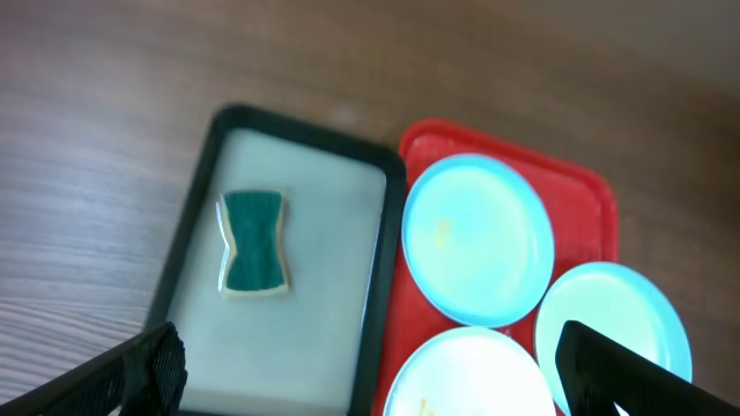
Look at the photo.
If the wrist turned the camera toward the sponge, would it be turning right or left?

left

If you stood in front of the camera, facing it, which way, right or left, would you turn your head to look straight at the sponge?

right

